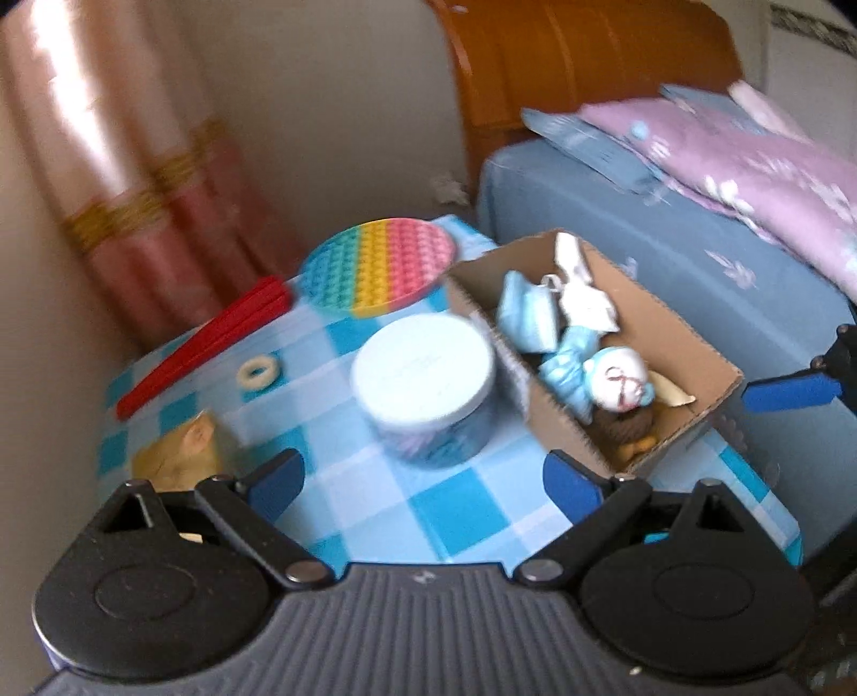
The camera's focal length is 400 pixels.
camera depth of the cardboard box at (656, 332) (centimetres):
28.9
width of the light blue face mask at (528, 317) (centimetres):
5.3
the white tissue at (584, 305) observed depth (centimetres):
33.0
